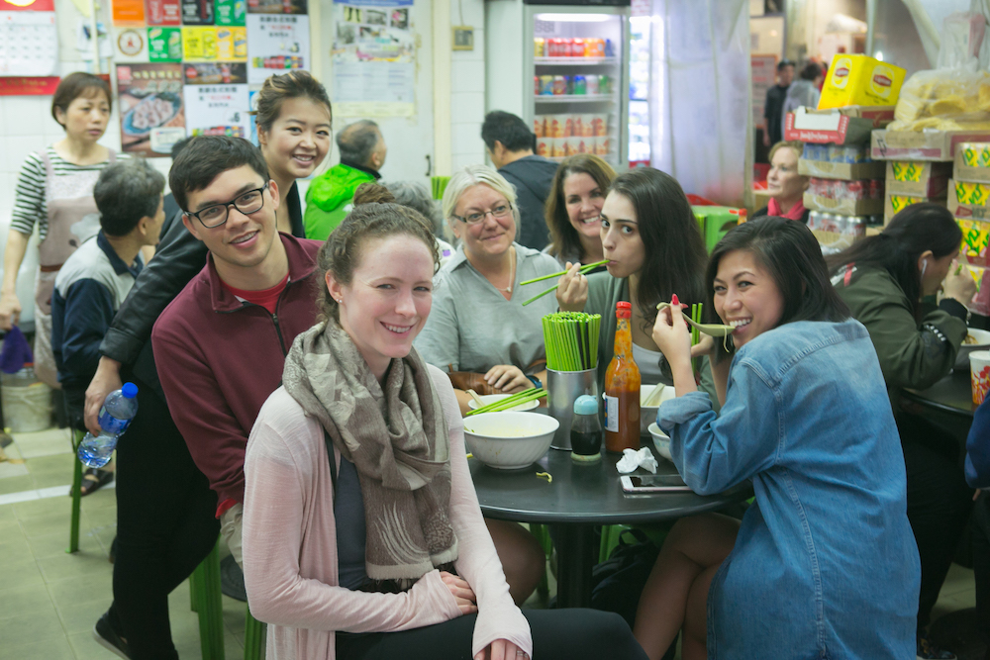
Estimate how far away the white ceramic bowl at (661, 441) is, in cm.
207.0
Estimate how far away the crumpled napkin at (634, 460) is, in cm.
202.1
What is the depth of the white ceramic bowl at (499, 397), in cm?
239.5
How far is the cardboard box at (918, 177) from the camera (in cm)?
371.9
